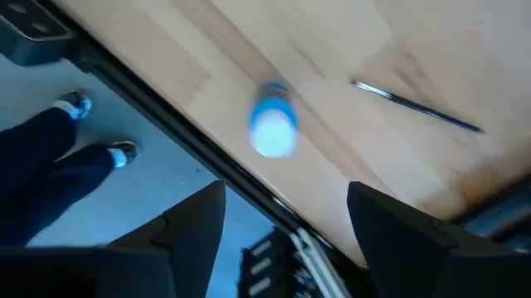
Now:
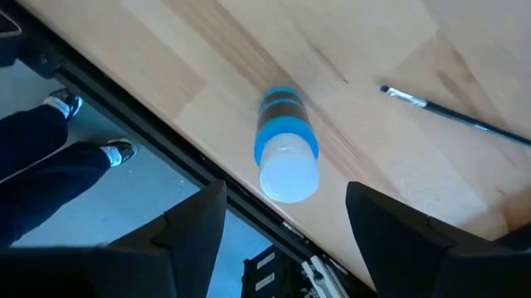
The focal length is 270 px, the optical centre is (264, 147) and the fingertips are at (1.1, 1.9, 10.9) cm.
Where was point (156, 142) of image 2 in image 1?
[170, 127]
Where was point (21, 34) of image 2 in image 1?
[71, 37]
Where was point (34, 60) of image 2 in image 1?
[76, 59]
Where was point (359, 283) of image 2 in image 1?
[344, 258]
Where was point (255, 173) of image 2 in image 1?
[253, 155]
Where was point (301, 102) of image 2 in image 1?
[289, 93]
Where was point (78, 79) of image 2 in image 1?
[108, 73]
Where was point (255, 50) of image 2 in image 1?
[250, 49]
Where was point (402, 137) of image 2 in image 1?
[372, 124]
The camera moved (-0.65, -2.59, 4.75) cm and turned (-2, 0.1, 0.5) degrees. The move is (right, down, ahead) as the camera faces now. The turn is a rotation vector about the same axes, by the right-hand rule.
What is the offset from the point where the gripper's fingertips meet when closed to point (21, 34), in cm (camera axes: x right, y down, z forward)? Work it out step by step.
In image 1: (71, 37)
Lens distortion: small
With the camera's turn undone = (71, 37) rotated by (2, -0.1, -0.5) degrees = (66, 27)
Shift in x = 66 - 21 = 45 px
Pixels from centre = 66 - 264 = -198 px
Depth = (focal length * move right - pixels from centre * move ahead) / shift = (270 * (-0.65) - (-198) * 4.75) / 45 = (-175.5 - (-940.5)) / 45 = 765 / 45 = 17.0 cm
Right of the camera = (x - centre x) * depth / focal length = (21 - 264) * 17.0 / 270 = -15.3 cm
Down from the camera = (y - centre y) * depth / focal length = (34 - 147) * 17.0 / 270 = -7.1 cm
Offset = (right, down, depth) - fingertips = (-15.3, -7.1, 17.0) - (1.1, 1.9, 10.9) = (-16.4, -9.0, 6.1) cm
Is that point where the fingertips would close? no
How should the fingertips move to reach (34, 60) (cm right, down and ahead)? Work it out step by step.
In image 1: (76, 59)
Lens distortion: small
With the camera's turn undone = (76, 59) rotated by (2, -0.1, -0.5) degrees = (72, 50)
Shift in x = 72 - 34 = 38 px
Pixels from centre = 72 - 264 = -192 px
Depth = (focal length * move right - pixels from centre * move ahead) / shift = (270 * (-0.65) - (-192) * 4.75) / 38 = (-175.5 - (-912)) / 38 = 736.5 / 38 = 19.4 cm
Right of the camera: about -16.7 cm
Down from the camera: about -6.3 cm
Offset = (right, down, depth) - fingertips = (-16.7, -6.3, 19.4) - (1.1, 1.9, 10.9) = (-17.8, -8.2, 8.5) cm
Is that point where the fingertips would close? no
